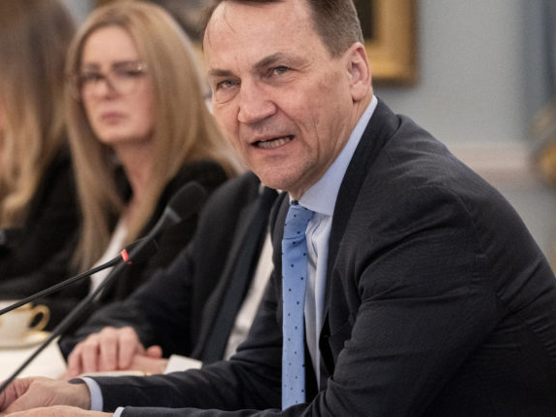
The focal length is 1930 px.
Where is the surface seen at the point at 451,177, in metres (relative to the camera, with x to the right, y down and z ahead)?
(0.23, -0.04, 2.56)

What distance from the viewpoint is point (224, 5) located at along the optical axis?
9.54 ft

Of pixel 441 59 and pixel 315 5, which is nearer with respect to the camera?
pixel 315 5

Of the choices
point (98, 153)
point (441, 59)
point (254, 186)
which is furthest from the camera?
point (441, 59)

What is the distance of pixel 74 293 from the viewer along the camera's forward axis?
18.8ft

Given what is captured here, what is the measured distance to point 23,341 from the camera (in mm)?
4499

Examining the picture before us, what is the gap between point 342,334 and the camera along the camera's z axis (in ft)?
8.82

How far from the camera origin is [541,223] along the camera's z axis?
27.2 feet

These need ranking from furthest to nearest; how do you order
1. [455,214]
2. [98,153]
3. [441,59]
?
[441,59] > [98,153] > [455,214]

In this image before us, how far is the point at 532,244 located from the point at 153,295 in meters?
1.99

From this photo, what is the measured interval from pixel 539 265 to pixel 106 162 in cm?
359

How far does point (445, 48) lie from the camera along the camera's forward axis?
840cm

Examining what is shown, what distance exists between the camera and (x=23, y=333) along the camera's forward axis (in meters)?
4.53

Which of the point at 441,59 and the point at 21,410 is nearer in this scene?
the point at 21,410

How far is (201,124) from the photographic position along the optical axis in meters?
5.50

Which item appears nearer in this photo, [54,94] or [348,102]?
[348,102]

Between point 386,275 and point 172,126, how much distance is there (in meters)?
3.06

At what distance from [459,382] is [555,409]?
0.16 metres

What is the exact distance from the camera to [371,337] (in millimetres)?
2402

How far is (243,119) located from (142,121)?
2699 millimetres

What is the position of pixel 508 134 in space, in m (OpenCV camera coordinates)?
(1.01, -0.32, 8.39)

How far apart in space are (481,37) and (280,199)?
16.8 ft

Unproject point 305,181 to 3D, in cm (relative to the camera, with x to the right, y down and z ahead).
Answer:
(4, -4, 291)
